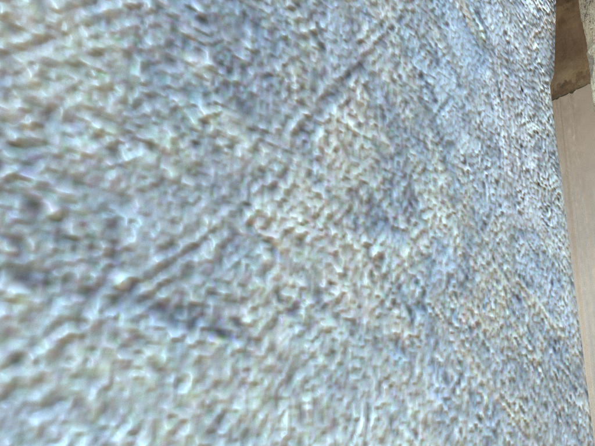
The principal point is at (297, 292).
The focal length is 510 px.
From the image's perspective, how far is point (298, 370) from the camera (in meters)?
0.29

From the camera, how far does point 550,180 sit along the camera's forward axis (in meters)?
0.56

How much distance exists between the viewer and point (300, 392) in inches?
11.2

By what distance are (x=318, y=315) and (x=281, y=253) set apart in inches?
1.7

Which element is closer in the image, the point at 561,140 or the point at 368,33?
the point at 368,33

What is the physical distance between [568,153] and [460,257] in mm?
13337

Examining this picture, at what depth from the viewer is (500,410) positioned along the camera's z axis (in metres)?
0.41

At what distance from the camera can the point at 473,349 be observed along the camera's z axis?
402mm

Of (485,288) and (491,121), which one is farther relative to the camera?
(491,121)

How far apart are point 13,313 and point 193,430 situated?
0.09 meters

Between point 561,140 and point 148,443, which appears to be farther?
point 561,140

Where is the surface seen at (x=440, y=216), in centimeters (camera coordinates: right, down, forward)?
(11, -6, 41)

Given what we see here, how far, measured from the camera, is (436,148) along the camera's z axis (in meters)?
0.42

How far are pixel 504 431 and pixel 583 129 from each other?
13428 mm

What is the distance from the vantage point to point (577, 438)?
0.49 metres

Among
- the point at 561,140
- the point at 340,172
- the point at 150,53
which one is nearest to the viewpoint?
the point at 150,53

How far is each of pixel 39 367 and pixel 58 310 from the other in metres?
0.02

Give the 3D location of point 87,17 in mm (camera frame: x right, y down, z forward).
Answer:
(-100, -131, 243)

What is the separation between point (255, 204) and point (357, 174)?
0.31ft

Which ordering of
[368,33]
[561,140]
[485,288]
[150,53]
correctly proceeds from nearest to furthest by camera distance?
[150,53], [368,33], [485,288], [561,140]

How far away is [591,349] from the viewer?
1081 centimetres

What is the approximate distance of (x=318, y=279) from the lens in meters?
0.31

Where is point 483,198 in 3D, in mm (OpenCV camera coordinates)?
(165, -83, 454)
